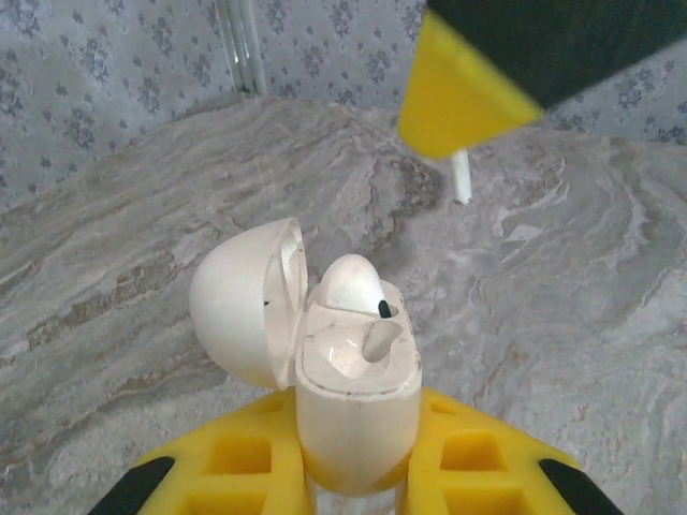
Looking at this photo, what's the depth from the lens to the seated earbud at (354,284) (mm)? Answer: roughly 84 mm
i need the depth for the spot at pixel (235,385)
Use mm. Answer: roughly 264 mm
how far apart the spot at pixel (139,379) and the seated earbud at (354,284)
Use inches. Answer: roughly 9.6 in
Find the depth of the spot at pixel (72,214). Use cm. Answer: roughly 43.0 cm
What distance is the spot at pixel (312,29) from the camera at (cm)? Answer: roughly 66.1 cm
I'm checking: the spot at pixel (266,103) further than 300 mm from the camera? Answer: yes
